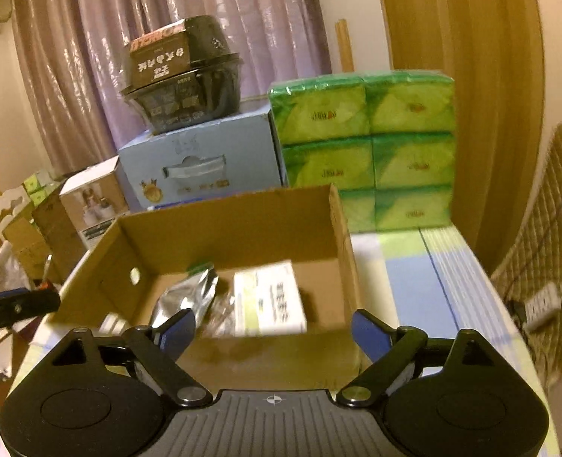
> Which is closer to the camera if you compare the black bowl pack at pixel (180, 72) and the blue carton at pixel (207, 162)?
the black bowl pack
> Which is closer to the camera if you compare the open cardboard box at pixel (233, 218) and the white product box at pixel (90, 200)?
the open cardboard box
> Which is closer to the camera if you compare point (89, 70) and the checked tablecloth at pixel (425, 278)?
the checked tablecloth at pixel (425, 278)
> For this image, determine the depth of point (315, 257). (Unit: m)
0.416 m
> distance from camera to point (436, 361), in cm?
7.8 cm
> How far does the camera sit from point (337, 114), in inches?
14.0 in
